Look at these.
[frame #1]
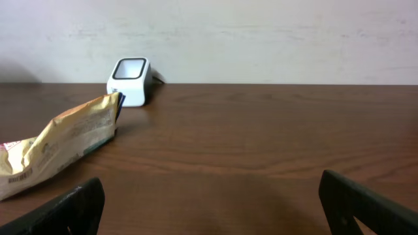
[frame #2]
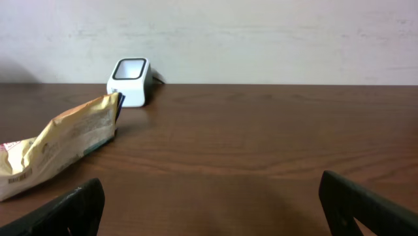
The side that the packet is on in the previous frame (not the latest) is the left.
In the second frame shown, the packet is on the left.
